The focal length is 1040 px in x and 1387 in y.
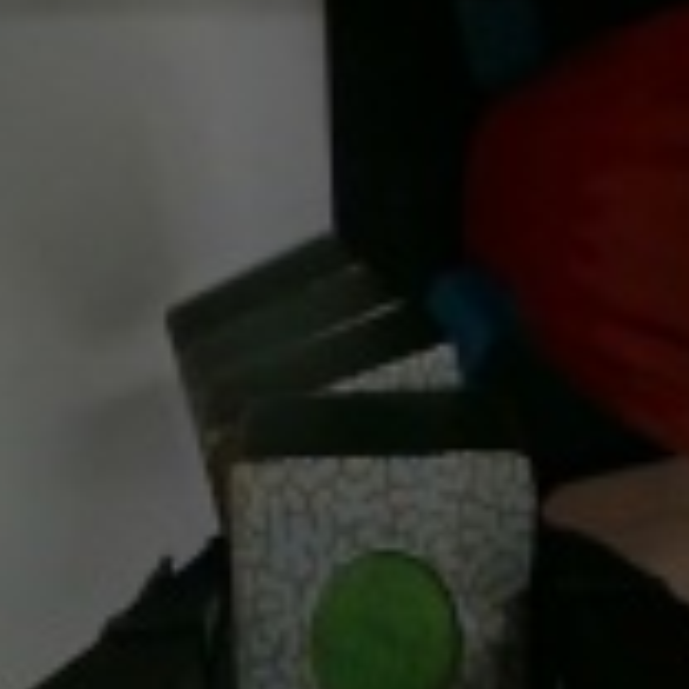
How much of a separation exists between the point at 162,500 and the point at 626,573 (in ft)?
0.493

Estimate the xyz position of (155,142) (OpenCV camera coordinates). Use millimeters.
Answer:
(-43, -34, 236)

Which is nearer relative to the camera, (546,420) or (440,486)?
(440,486)

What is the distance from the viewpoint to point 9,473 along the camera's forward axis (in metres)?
0.227

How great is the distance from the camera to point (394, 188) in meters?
0.273

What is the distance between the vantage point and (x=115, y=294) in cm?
23.5

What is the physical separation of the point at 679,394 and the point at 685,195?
33 millimetres

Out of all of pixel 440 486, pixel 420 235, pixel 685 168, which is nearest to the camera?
pixel 440 486

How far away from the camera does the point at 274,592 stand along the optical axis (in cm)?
11.2

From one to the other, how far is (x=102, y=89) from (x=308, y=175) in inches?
2.15

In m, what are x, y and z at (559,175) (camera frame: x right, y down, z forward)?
(0.052, -0.030, 0.257)

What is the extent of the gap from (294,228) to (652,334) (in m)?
0.087

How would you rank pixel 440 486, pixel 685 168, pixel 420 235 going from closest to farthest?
pixel 440 486 < pixel 685 168 < pixel 420 235

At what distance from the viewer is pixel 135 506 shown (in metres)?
0.245

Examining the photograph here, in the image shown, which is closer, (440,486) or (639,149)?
(440,486)

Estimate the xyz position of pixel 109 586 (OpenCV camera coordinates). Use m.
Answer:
(-0.056, 0.043, 0.244)

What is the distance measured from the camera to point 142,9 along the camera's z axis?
0.230 m

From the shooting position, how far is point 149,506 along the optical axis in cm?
24.7

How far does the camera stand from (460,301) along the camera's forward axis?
0.279 m

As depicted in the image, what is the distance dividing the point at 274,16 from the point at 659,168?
0.091 m

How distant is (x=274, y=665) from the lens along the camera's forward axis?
113mm

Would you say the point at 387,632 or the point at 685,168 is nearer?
the point at 387,632

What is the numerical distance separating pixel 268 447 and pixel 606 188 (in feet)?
0.496
